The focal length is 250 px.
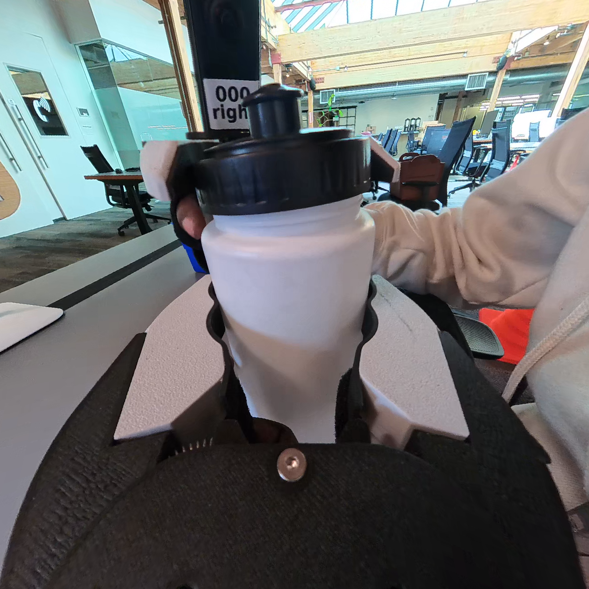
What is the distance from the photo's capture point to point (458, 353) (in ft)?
0.260

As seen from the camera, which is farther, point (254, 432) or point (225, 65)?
point (254, 432)

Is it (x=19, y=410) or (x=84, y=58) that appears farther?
(x=84, y=58)

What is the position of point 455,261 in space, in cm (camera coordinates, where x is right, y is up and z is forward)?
(19.3, 3.9, 29.6)

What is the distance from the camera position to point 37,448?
0.211 meters

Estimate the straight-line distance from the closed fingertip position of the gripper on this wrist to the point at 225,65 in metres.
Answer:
0.150

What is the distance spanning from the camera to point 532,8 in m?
4.393

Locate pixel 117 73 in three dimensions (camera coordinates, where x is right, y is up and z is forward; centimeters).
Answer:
(-297.8, 371.6, 416.1)

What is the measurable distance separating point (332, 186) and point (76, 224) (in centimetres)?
514.6

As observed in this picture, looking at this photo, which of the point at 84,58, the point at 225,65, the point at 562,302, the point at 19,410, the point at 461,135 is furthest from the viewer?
the point at 84,58

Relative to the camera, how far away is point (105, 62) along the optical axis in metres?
4.058

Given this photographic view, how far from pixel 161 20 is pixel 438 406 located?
721.7 cm

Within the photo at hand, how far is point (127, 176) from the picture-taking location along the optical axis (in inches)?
80.96

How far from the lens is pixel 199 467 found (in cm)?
4.9

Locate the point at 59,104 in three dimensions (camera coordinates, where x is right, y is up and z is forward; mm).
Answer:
(-3675, 2982, 3872)

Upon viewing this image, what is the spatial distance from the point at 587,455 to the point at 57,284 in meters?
0.734

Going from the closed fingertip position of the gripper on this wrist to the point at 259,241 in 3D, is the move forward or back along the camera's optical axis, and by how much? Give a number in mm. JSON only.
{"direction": "back", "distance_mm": 66}

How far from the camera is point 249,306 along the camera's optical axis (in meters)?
0.089

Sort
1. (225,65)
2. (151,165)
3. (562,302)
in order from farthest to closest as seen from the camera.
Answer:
(562,302), (225,65), (151,165)

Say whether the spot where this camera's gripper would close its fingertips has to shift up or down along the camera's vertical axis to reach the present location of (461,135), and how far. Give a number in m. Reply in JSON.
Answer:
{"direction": "up", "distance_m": 1.146}

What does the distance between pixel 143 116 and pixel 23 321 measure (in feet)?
19.459

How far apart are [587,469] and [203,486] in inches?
8.93

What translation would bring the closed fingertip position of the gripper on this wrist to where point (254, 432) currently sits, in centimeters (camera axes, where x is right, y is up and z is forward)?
(-3.3, -12.7, 6.7)

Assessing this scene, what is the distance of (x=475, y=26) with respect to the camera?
473.8cm

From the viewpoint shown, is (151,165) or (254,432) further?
(254,432)

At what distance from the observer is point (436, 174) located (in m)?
1.815
